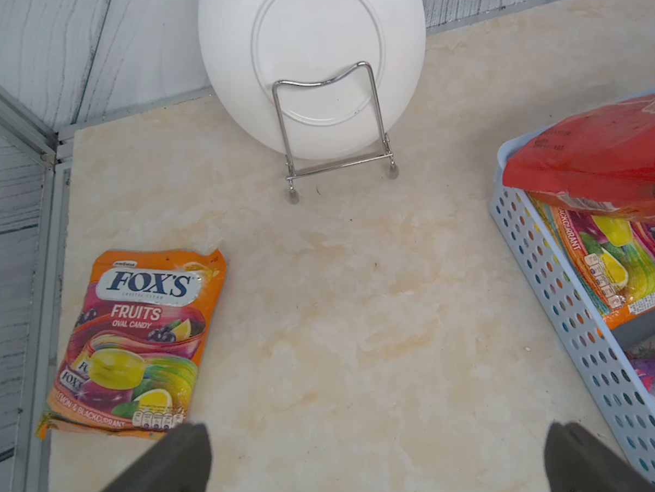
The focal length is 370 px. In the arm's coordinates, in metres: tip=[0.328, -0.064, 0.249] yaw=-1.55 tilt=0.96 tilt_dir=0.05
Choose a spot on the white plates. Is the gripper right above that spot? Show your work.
White plates: at (311, 21)
Spot straight below the gripper: (378, 434)
Offset right in the image ≈ -0.045 m
Offset up in the image ≈ 0.272 m
Image right, in the arm's axes = (cos(yaw), sin(yaw)) = (cos(-1.55), sin(-1.55)) = (0.021, -1.000)
Image up, in the arm's axes = (-sin(yaw), cos(yaw)) = (1.000, 0.021)
Move = offset right · image right + offset up · image up = -0.045 · (0.021, -1.000) + 0.272 · (1.000, 0.021) = (0.271, 0.051) m
New position = tip + move = (0.328, -0.064) + (0.271, 0.051) = (0.599, -0.013) m
Length of the move = √(0.271² + 0.051²) = 0.276 m
Lined up (within 0.02 m)? 0.276 ≥ 0.02, so no
